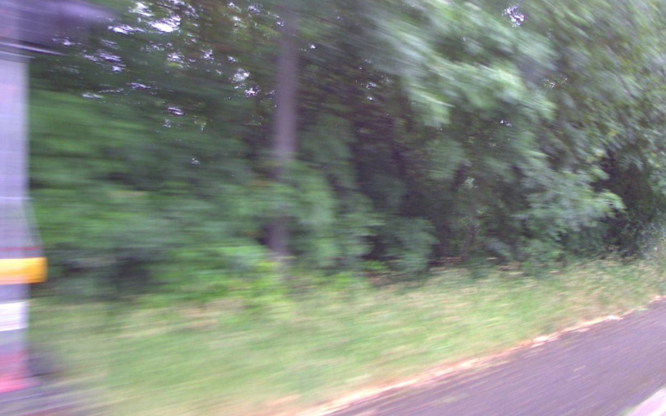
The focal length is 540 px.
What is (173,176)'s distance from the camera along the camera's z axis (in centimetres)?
543

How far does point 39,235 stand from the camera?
14.2ft

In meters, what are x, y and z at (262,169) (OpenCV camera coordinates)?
(-0.85, -0.45, 6.40)

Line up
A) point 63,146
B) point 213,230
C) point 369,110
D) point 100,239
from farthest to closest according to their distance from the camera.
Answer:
point 369,110 → point 213,230 → point 100,239 → point 63,146

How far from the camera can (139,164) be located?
5.27 m

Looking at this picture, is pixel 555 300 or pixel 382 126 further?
pixel 382 126

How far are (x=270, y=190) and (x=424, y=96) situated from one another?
75.3 inches

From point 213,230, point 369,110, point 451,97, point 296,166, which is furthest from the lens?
point 369,110

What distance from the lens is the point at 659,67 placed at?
8.37 m

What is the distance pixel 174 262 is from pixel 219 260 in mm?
458

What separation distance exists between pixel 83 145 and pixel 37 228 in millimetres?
738

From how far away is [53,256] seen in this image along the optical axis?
14.5 ft

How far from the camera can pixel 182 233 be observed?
202 inches

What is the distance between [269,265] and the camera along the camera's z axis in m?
5.64

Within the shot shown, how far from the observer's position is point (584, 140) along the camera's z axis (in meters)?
8.63

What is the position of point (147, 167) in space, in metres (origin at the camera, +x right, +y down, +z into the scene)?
(-1.83, -0.38, 5.24)

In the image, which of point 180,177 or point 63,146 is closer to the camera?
point 63,146

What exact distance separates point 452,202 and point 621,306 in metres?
2.91

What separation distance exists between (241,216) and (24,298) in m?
2.13

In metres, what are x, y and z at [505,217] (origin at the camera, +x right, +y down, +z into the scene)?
(3.24, 0.17, 10.31)

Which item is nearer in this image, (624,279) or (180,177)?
(180,177)

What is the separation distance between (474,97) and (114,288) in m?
4.54

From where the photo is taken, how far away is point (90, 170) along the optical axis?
5.02 meters
